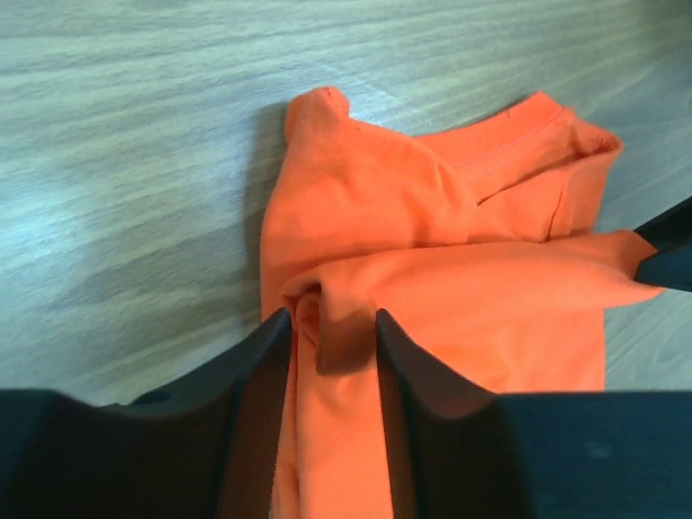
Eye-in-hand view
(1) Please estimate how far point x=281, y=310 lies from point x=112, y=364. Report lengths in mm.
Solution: 75
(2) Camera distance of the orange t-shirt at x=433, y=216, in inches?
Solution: 7.6
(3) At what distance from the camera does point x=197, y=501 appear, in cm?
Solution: 6.6
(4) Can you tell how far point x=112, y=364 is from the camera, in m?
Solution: 0.161
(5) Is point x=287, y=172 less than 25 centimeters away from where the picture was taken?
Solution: yes
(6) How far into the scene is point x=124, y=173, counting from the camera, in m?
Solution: 0.154
